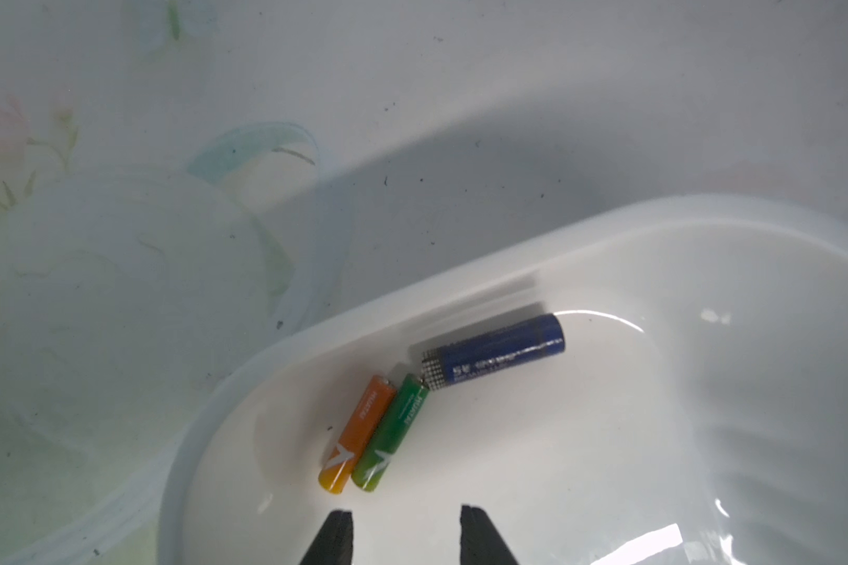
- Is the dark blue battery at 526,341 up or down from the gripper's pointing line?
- up
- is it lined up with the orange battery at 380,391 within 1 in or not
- yes
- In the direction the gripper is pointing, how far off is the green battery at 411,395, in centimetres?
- 3.5 cm
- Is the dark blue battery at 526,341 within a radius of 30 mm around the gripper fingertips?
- no
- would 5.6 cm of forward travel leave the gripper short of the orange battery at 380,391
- no
